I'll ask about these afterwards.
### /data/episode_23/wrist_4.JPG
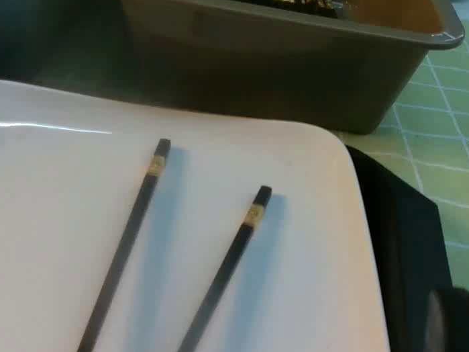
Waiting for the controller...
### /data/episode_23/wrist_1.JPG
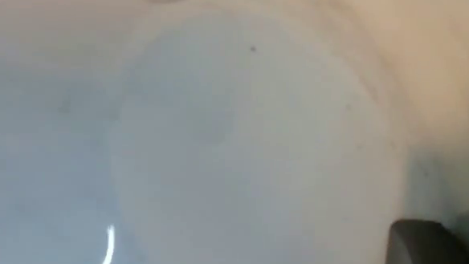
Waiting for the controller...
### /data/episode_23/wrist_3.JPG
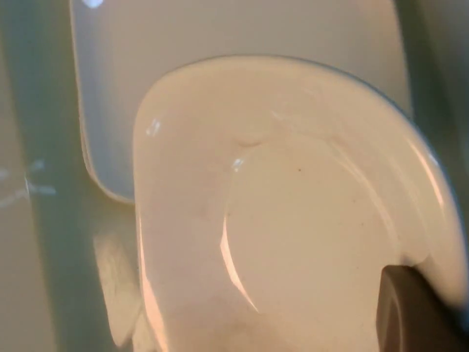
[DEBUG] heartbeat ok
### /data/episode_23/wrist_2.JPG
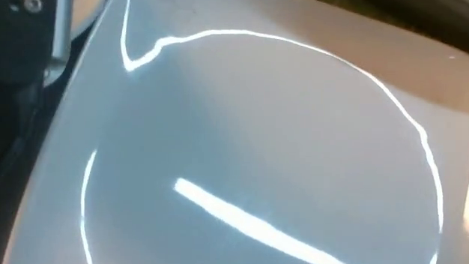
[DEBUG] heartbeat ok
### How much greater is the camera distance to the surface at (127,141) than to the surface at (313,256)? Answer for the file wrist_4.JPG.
5.6 centimeters

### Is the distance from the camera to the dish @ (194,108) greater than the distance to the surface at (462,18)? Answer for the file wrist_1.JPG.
yes

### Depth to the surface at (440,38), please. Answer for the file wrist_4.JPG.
34.9 centimeters

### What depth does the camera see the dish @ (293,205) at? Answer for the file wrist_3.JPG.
13.8 centimeters

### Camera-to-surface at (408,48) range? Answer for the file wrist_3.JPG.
30.9 centimeters

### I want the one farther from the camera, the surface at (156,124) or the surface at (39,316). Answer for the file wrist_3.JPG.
the surface at (39,316)

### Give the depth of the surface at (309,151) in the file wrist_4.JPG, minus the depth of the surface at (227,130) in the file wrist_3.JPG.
21.9 centimeters

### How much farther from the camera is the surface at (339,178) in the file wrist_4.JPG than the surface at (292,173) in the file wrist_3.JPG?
20.3 centimeters

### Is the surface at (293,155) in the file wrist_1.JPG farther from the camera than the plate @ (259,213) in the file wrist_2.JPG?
no

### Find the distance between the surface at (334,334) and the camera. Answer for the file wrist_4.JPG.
27.1 centimeters

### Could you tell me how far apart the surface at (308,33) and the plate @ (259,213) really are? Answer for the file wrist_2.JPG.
10.8 centimeters

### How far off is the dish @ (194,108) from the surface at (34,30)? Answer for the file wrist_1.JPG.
3.5 centimeters

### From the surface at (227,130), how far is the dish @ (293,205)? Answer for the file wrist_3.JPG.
3.1 centimeters

